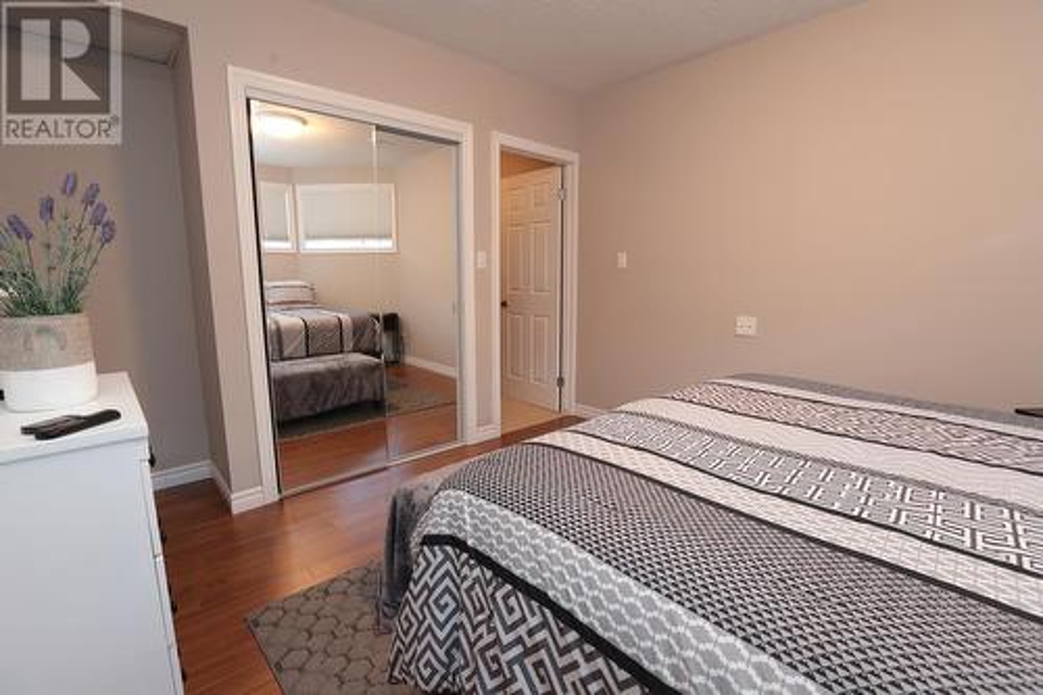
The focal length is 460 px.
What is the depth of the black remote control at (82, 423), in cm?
102.9
